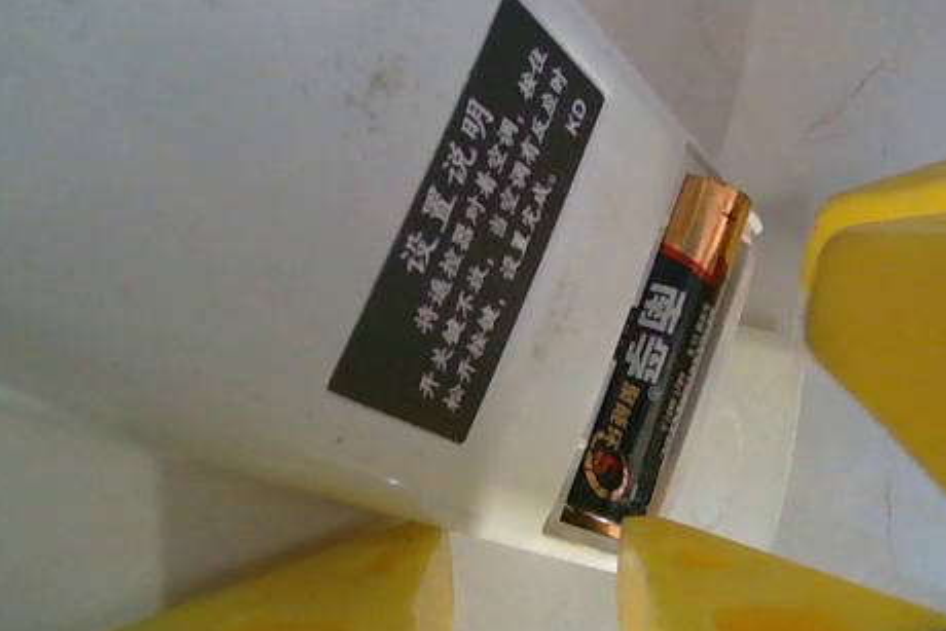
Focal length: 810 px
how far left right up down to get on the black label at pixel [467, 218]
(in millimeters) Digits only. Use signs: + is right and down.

-6, -44

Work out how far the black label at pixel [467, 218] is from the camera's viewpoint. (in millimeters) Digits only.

71

